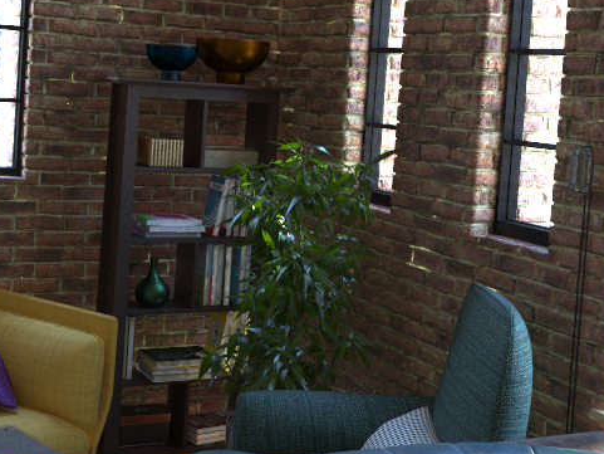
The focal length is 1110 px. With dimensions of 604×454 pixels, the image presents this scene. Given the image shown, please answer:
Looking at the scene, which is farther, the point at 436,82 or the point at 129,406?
the point at 129,406

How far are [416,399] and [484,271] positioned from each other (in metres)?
0.48

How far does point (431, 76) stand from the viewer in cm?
399

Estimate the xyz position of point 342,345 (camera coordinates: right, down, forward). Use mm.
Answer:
(140, 403, 3859)

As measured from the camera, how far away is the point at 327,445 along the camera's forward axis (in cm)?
365

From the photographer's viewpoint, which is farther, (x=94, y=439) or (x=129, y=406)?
(x=129, y=406)

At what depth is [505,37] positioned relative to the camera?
376 centimetres

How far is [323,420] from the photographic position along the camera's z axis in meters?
3.65

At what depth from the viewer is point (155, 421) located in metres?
4.82

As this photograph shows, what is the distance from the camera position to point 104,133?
4.81 m

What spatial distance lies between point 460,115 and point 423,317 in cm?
76

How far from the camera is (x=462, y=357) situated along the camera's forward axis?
11.0 ft

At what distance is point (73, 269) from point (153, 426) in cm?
76

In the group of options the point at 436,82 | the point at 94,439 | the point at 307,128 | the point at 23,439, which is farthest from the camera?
the point at 307,128

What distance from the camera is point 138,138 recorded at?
4.70 metres

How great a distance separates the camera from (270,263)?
3.88 meters

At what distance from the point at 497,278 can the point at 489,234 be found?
23 centimetres

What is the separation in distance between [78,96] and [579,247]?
93.5 inches

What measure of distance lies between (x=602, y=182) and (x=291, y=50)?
2104 millimetres

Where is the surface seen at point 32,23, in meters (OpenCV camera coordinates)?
(-1.14, -0.86, 4.62)

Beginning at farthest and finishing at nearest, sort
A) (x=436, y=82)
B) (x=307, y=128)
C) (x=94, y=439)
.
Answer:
(x=307, y=128)
(x=94, y=439)
(x=436, y=82)

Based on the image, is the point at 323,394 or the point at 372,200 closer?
the point at 323,394

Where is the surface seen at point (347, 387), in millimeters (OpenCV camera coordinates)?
(185, 648, 4559)
